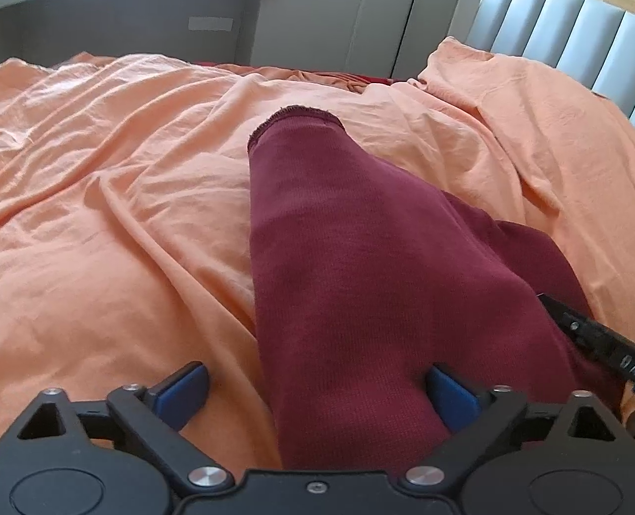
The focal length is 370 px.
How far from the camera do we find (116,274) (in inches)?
6.69

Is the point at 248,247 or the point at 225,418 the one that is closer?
the point at 225,418

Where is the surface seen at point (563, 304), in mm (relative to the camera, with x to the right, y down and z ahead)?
(181, 31, 226)

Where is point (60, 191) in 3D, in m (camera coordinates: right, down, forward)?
(-0.231, -0.064, 0.272)

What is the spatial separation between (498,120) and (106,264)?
56.6 centimetres

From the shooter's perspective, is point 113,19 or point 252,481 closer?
point 252,481

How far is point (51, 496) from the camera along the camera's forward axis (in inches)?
1.77

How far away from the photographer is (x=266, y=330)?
0.15 meters

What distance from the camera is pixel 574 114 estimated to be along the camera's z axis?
490mm

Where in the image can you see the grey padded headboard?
(610, 54)

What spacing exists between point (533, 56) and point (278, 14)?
44.32 inches

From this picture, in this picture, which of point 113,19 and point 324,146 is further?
point 113,19

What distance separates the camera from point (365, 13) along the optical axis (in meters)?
1.57

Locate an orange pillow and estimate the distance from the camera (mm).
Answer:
[560, 137], 462 mm

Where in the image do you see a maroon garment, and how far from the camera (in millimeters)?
[362, 261], 157 millimeters

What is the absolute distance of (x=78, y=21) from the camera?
145.9 cm

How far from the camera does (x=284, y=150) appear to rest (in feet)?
0.66

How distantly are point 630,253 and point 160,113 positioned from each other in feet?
1.94

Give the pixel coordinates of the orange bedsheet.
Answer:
(65, 186)

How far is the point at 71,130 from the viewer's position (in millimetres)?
339

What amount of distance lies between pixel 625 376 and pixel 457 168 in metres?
0.29
